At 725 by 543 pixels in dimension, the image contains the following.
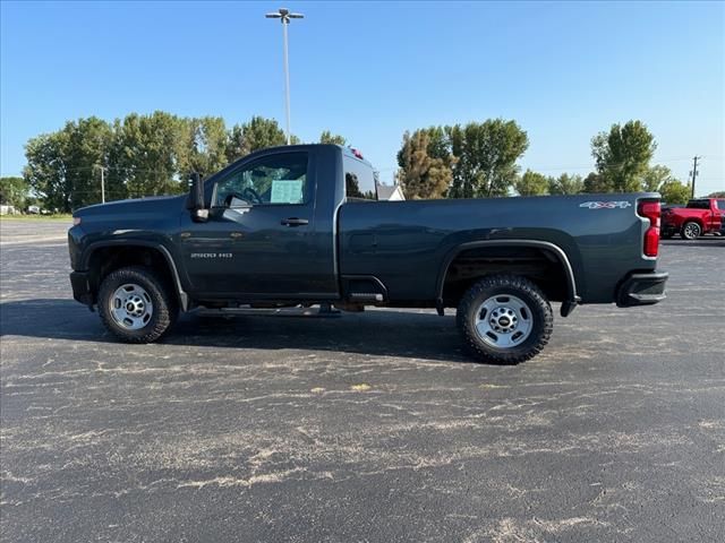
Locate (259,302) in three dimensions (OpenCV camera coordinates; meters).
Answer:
(-1.10, 0.33, 5.43)

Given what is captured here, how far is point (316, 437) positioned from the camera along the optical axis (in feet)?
11.0

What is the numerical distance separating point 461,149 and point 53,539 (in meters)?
72.3

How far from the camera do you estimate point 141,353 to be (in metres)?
5.32

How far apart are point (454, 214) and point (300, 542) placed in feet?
10.5

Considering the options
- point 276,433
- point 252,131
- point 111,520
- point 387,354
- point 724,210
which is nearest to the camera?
point 111,520

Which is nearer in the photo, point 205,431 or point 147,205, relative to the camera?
point 205,431

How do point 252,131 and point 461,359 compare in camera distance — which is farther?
point 252,131

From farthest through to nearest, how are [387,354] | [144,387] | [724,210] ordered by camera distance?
[724,210], [387,354], [144,387]

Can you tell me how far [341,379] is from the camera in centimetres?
446

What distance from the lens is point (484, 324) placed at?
16.0ft

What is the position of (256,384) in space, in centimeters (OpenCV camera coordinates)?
(-91, 97, 436)

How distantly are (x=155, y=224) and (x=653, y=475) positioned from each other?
4884 mm

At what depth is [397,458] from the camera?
307cm

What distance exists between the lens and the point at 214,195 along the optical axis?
210 inches

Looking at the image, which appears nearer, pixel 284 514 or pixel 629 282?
pixel 284 514

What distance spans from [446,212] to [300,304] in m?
1.83

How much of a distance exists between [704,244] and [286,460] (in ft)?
71.0

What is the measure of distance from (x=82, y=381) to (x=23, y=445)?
1.22 meters

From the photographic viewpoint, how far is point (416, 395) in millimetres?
4082

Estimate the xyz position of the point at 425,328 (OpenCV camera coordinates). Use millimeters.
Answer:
(784, 713, 6328)

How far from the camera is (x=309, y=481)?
2.83m

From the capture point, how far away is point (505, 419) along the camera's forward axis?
3.62m
